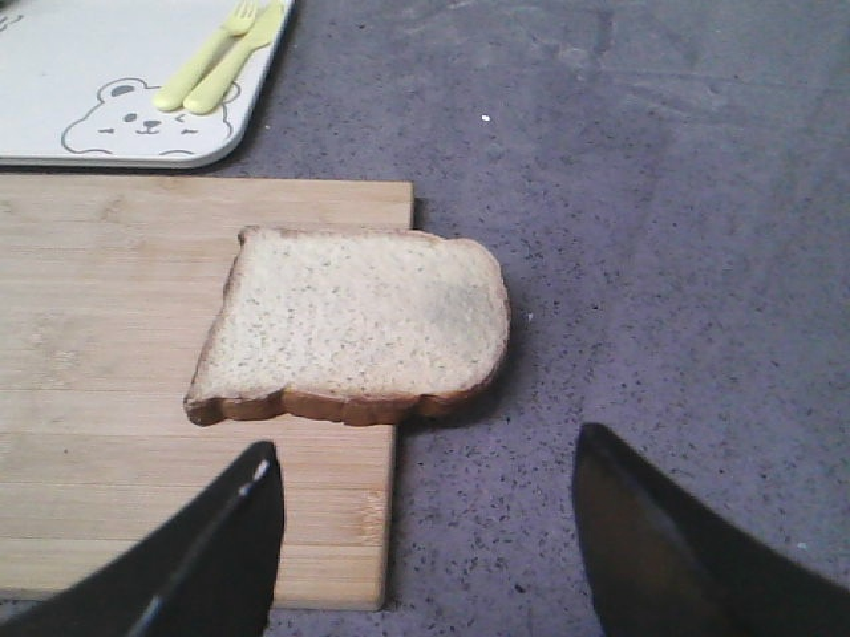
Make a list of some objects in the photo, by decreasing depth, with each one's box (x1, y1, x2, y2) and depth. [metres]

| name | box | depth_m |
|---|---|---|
| white tray | [0, 0, 287, 167] | 0.493 |
| yellow knife | [183, 0, 286, 115] | 0.470 |
| yellow fork | [153, 0, 258, 111] | 0.465 |
| wooden cutting board | [0, 174, 413, 609] | 0.341 |
| bread slice | [185, 227, 510, 425] | 0.301 |

